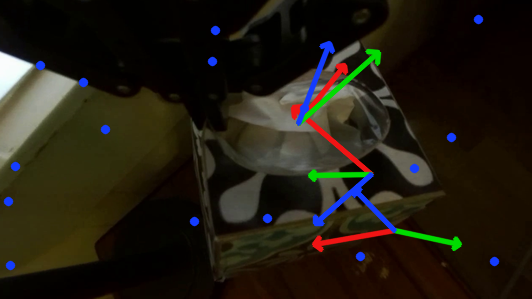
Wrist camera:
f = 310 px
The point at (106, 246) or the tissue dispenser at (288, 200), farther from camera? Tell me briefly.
The point at (106, 246) is deeper.
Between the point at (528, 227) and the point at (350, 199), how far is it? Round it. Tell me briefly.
78 centimetres
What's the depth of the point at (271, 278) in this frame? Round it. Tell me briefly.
Estimated at 35 centimetres.
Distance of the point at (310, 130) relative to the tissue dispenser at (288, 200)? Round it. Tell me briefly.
Best guess: 4 centimetres.
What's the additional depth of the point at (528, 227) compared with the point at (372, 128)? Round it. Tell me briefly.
Roughly 53 centimetres farther from the camera.
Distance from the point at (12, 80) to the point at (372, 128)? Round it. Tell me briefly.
Estimated: 30 centimetres.
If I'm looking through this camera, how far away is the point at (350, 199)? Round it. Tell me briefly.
Depth: 15 centimetres.
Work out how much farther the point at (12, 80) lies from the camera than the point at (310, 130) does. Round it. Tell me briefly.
Approximately 11 centimetres.
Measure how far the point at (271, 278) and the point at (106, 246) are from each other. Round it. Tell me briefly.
roughly 24 centimetres
